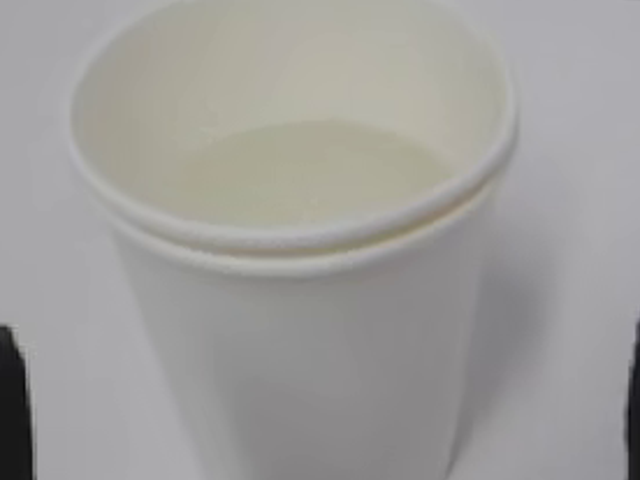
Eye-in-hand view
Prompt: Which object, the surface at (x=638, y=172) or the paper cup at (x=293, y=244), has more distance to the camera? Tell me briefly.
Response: Probably the surface at (x=638, y=172).

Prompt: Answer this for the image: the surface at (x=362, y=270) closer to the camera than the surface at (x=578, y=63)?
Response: yep

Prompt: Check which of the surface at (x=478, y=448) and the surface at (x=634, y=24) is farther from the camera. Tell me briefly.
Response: The surface at (x=634, y=24), by depth.

